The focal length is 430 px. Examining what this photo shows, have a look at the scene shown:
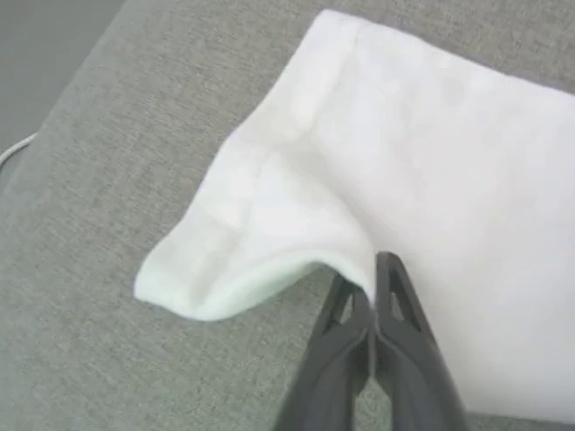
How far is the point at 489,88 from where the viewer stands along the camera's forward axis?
0.124 m

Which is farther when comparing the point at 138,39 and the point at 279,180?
the point at 138,39

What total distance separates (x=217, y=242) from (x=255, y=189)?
2.0cm

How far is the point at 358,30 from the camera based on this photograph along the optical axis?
0.463ft

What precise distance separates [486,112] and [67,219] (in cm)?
16.0

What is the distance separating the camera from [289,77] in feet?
0.489

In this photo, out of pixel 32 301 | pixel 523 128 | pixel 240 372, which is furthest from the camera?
pixel 32 301

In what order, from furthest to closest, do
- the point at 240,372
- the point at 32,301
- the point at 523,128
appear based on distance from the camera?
1. the point at 32,301
2. the point at 240,372
3. the point at 523,128

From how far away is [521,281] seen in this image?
0.107 m

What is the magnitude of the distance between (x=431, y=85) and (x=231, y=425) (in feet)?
0.398

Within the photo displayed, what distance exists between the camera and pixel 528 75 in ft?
0.402

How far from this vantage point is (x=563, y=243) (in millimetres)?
106

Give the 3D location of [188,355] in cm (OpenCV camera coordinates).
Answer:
(-3.1, 4.5, 15.1)

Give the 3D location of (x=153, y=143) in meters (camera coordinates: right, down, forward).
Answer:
(-0.048, -0.027, 0.173)

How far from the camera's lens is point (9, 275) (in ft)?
0.629

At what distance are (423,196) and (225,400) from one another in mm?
87

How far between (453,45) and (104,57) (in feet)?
0.461

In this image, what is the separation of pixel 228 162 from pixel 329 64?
0.046m

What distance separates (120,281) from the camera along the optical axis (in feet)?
0.550

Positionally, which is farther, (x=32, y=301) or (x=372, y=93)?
(x=32, y=301)

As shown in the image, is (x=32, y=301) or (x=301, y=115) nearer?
(x=301, y=115)

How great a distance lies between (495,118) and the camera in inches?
4.79

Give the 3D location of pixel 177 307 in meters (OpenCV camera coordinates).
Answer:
(-0.033, 0.028, 0.144)
